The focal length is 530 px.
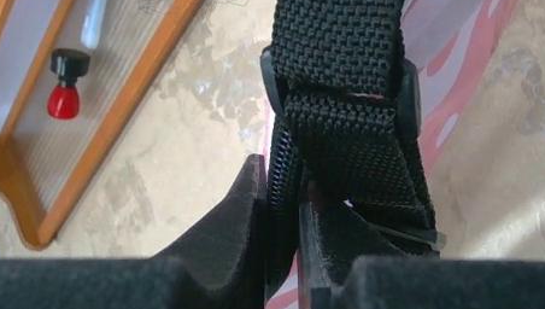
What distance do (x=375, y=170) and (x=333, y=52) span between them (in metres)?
0.027

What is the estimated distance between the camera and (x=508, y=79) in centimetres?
31.4

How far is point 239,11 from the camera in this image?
45.6cm

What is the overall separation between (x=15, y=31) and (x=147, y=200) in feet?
0.912

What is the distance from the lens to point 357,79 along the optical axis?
0.299 feet

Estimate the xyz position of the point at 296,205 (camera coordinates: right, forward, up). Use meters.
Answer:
(0.005, 0.109, -0.010)

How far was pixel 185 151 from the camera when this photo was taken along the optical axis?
1.707 ft

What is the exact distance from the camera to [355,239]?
0.290ft

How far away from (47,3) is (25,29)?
0.048 m

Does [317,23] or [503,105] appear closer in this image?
[317,23]

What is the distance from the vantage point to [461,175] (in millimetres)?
340

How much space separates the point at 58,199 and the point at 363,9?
0.632 metres

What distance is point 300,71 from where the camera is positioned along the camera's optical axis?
93mm

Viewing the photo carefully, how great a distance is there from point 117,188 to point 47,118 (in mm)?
167

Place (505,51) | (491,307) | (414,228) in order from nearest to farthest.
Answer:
(491,307), (414,228), (505,51)

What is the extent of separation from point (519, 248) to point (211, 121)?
28.4 cm

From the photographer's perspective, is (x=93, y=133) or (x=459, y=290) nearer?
(x=459, y=290)

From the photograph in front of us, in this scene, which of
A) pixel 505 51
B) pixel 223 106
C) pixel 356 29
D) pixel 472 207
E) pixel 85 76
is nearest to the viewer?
pixel 356 29

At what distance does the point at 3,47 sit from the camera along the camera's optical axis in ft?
2.124

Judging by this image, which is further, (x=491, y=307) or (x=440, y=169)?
(x=440, y=169)

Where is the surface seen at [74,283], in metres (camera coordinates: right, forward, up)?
(-0.013, 0.034, -0.008)

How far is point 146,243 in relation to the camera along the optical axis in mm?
575

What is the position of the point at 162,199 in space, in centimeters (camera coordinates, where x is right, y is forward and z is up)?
(-11.3, 55.0, -4.6)
